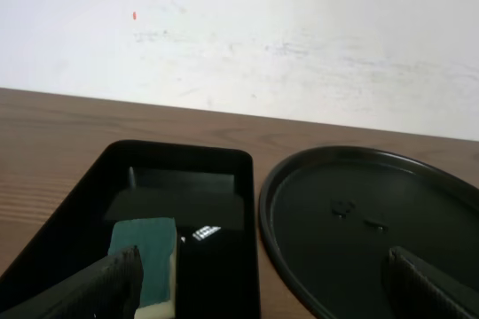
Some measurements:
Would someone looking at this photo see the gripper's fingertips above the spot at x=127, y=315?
yes
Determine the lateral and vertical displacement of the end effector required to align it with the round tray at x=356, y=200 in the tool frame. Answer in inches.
5.2 to the right, 6.2 down
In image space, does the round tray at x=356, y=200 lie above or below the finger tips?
above
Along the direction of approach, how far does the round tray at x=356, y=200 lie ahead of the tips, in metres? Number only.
0.269
